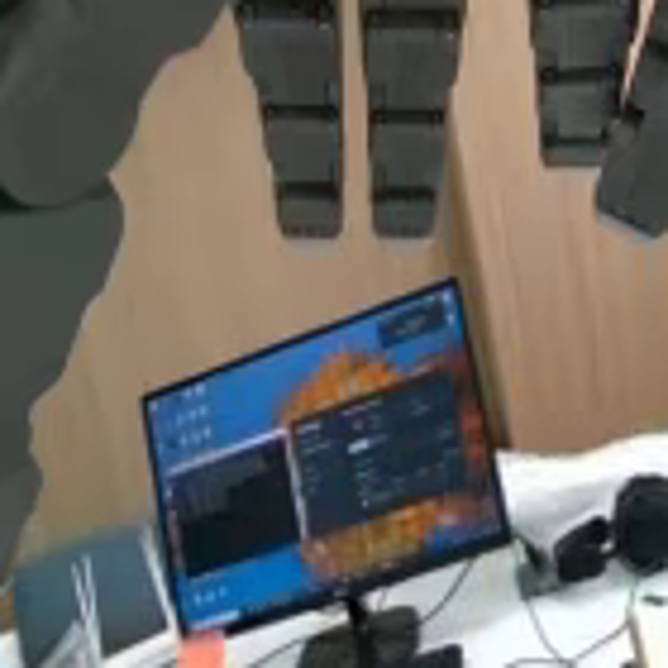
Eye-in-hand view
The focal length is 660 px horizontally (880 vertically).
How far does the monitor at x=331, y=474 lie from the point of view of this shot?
about 1.03m

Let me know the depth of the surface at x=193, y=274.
about 2.75m

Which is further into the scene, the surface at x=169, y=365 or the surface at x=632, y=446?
the surface at x=169, y=365

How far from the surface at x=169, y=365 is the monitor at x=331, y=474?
about 1.83m

